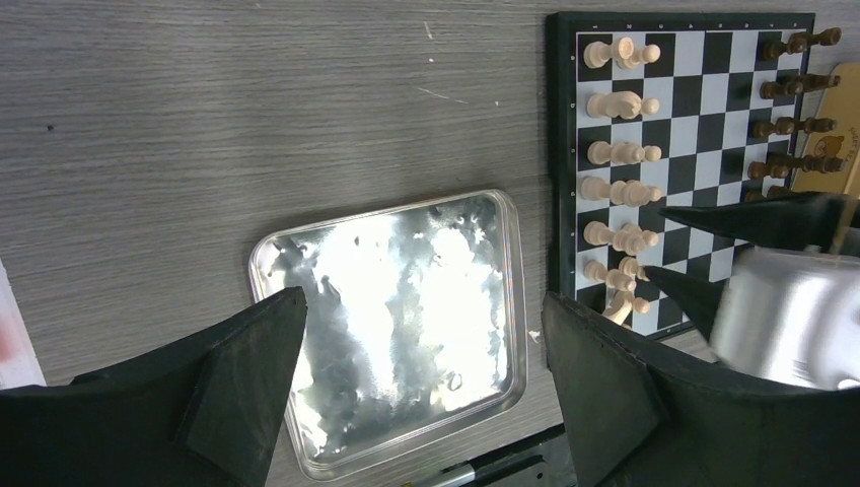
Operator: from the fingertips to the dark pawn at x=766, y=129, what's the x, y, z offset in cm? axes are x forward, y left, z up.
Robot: (24.1, -30.6, 12.2)
